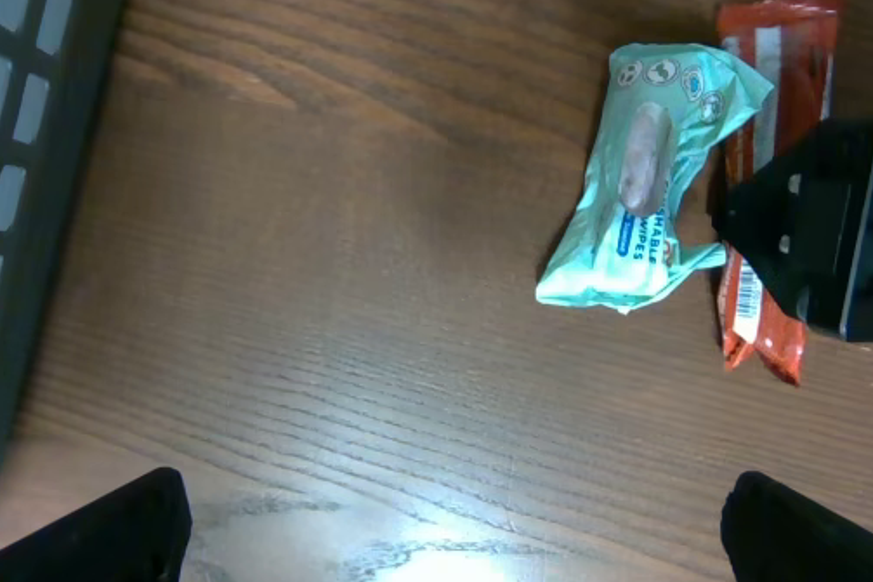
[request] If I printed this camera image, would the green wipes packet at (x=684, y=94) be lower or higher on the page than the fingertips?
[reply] higher
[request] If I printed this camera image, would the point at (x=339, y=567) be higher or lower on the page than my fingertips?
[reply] lower
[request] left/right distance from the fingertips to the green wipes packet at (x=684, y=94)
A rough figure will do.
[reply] right by 9 cm
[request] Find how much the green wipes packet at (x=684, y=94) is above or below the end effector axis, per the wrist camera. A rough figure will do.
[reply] up by 5 cm
